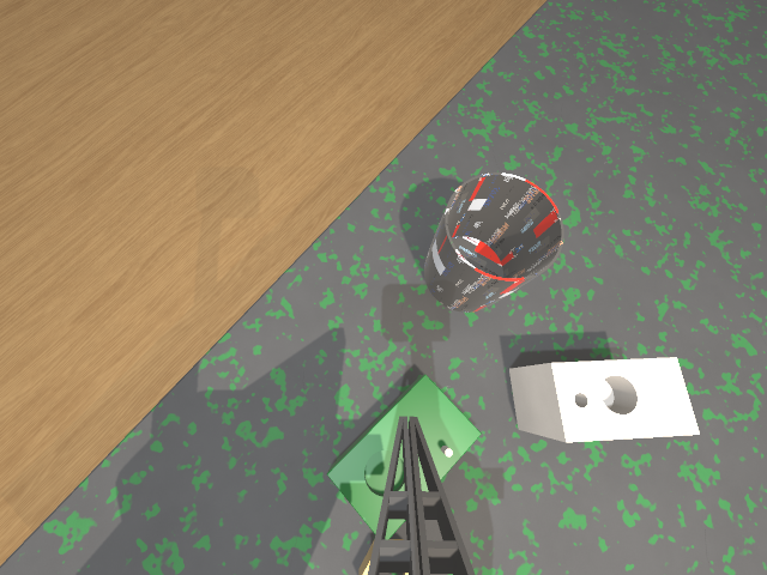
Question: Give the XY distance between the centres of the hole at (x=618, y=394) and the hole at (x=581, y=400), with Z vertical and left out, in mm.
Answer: 23

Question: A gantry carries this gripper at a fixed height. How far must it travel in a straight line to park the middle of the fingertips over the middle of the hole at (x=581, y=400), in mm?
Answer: 107

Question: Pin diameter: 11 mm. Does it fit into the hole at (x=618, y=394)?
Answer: yes

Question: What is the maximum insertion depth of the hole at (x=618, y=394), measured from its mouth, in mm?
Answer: 19

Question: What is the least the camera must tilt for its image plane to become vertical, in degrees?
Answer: 73

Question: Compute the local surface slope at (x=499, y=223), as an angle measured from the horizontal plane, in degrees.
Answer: 89

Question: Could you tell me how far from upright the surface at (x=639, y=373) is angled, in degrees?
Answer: 90

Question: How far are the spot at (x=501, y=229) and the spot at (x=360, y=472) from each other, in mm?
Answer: 196

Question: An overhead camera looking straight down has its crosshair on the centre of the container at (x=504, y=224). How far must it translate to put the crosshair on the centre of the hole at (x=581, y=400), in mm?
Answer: 107

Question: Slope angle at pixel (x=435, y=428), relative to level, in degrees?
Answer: 0

